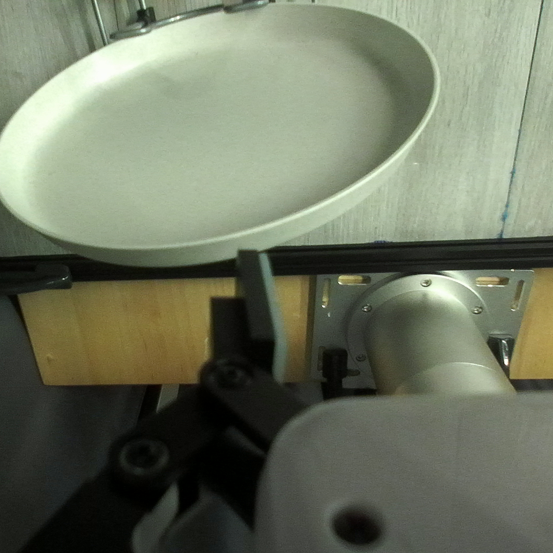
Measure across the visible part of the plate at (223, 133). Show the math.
True size ≈ 23.8 cm
Opposite edges: (1, 199), (438, 71)
Size in the image = √((438 - 1)² + (199 - 71)²) = 455 px
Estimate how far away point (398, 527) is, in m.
0.065
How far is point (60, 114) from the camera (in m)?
0.371
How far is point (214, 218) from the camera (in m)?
0.278
